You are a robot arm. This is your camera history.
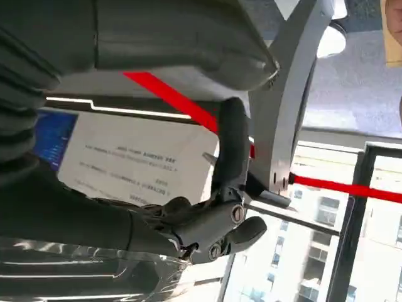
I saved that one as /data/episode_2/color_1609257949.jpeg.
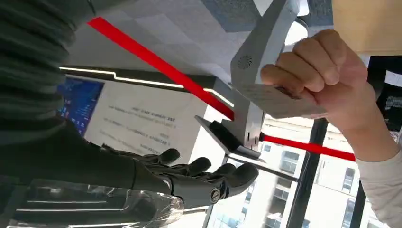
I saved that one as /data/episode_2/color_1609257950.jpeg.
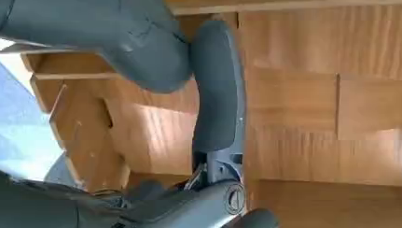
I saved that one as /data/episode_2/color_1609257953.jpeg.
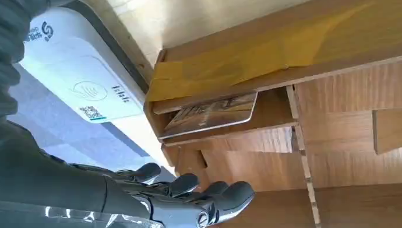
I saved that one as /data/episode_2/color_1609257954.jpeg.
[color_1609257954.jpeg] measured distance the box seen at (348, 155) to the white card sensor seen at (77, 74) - 0.24 m.
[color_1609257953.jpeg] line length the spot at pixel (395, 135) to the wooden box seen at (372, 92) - 0.04 m.
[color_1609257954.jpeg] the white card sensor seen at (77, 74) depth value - 0.21 m.
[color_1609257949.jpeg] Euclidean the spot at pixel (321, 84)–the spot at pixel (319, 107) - 0.49 m.
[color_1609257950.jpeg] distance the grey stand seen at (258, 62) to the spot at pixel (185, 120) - 2.02 m.
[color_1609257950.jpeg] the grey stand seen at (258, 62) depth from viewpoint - 1.10 m.
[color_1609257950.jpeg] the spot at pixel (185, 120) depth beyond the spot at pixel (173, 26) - 0.98 m.
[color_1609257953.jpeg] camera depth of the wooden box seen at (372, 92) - 0.20 m.
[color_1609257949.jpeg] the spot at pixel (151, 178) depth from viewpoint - 3.20 m.
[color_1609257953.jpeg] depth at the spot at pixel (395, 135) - 0.22 m.
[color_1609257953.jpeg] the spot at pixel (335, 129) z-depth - 0.21 m.
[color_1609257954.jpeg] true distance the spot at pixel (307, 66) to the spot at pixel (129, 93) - 0.15 m.
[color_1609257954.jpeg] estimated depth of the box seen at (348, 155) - 0.22 m.
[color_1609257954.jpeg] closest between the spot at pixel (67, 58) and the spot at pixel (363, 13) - The spot at pixel (363, 13).
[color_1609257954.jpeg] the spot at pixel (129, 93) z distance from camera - 0.23 m.
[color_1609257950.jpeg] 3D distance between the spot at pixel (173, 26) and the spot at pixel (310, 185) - 2.71 m.
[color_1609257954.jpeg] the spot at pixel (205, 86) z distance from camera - 0.18 m.
